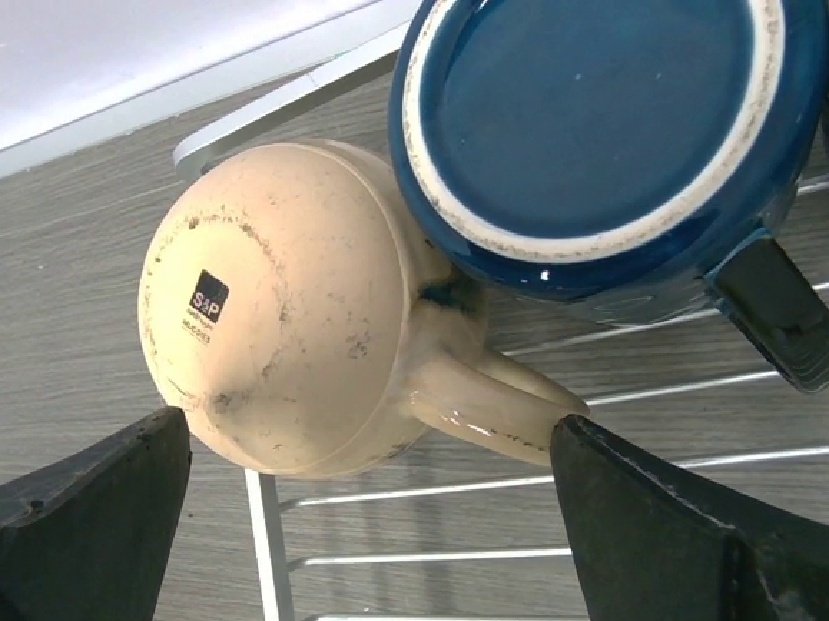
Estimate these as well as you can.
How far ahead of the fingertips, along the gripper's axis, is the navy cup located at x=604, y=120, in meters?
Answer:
That'd be 0.024 meters.
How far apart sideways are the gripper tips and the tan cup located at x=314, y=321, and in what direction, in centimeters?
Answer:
About 1.2 centimeters left, I think.
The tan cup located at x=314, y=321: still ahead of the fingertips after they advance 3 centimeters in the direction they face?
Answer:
no
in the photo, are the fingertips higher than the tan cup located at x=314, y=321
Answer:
No.
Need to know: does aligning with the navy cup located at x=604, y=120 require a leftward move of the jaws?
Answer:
no
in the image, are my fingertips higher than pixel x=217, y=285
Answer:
No.
